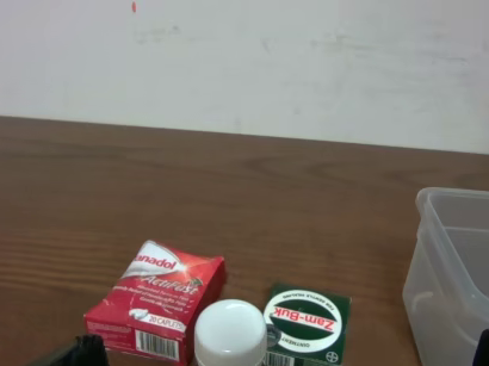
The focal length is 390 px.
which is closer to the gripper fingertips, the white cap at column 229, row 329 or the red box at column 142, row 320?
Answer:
The white cap
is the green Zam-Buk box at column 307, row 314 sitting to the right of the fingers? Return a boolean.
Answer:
True
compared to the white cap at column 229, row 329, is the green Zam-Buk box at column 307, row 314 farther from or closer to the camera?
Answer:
Farther
